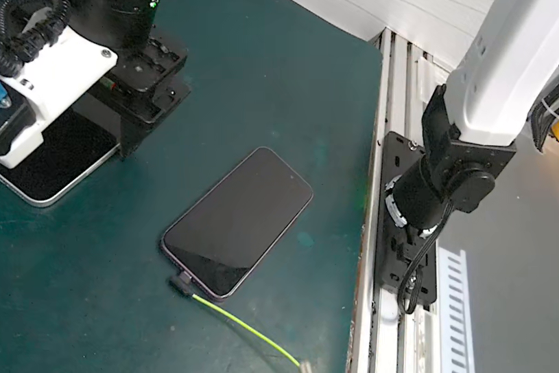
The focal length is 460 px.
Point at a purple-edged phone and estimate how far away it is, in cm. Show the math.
Pixel: (218, 241)
Endpoints: (209, 191), (268, 250)
Apparent size = √((268 - 209)² + (250 - 191)²) = 83 px
Real size ≈ 7.2 cm
Distance = focal length × real size / apparent size = 460 × 7.2 / 83 = 39.9 cm
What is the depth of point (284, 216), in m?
0.435
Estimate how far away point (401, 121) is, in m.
0.597
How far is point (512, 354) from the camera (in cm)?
48.5
